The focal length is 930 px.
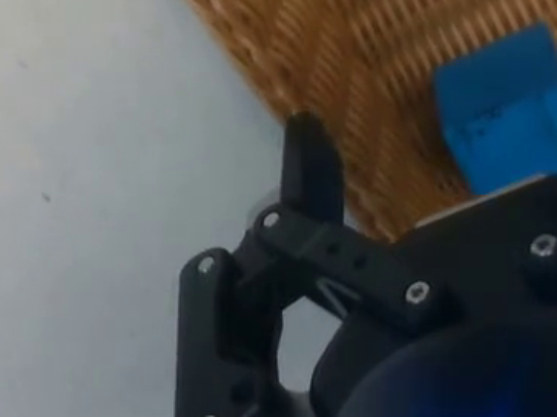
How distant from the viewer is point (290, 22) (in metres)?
0.34

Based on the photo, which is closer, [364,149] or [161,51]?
[364,149]

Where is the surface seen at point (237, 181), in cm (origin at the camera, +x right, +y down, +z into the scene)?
(-1.9, -1.3, 43.8)

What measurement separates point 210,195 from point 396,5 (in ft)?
0.43

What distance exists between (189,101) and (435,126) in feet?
0.35

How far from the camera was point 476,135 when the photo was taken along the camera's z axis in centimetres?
34.0

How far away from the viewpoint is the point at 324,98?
1.152 ft

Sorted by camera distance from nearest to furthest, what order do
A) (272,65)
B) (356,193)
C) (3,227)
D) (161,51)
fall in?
(272,65), (356,193), (161,51), (3,227)

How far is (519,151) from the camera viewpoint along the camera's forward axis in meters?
0.34

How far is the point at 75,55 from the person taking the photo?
40.1cm

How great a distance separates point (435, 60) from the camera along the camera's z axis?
1.252 ft

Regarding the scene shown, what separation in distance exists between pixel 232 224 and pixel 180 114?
0.07 metres

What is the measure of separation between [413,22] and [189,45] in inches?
3.74

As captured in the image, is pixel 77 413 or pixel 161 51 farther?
pixel 77 413

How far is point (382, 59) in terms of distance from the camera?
0.38 m

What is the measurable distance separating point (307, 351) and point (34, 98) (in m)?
0.20

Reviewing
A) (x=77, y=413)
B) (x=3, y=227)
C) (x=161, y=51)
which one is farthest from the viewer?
(x=77, y=413)

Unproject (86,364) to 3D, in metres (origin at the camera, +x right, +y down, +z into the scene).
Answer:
(-0.102, 0.083, 0.513)

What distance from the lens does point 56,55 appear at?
40.1cm

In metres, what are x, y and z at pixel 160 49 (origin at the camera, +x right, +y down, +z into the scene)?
(-0.050, -0.067, 0.397)

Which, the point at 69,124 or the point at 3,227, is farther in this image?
the point at 3,227

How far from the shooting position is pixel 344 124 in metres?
0.36

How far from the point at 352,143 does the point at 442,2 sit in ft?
0.22
